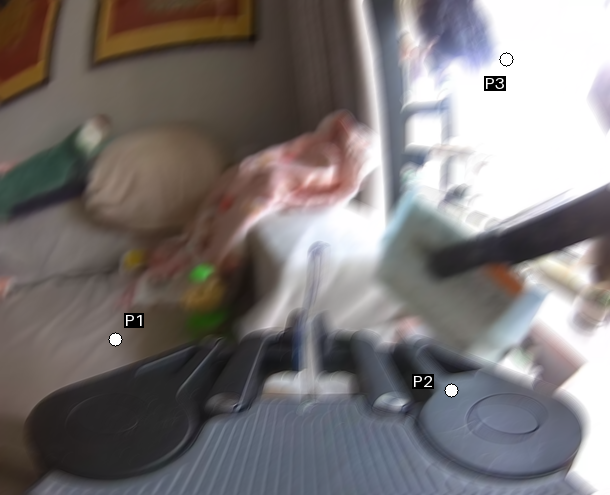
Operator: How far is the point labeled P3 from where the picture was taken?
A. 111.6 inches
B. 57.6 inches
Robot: B.
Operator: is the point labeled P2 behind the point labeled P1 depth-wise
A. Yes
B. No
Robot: B.
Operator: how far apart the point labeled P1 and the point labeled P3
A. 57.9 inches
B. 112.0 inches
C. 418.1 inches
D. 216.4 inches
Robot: B.
